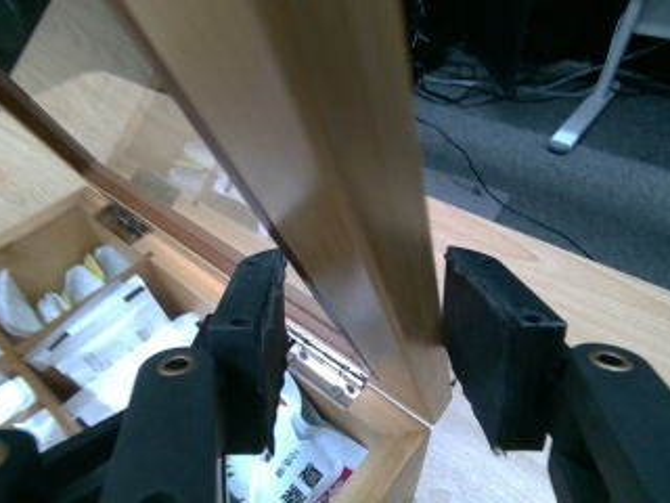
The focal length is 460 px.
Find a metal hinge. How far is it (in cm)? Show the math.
Pixel: (315, 361)
Opposite edges: (308, 377), (329, 349)
Size in the image = √((329 − 308)² + (377 − 349)²) = 35 px
True size ≈ 1.3 cm
Depth = focal length × true size / size in the image = 460 × 1.3 / 35 = 17.1 cm
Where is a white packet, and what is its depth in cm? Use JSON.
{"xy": [306, 472], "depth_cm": 16.0}
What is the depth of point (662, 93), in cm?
164.4
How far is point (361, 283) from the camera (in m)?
0.07
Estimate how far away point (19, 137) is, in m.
0.45
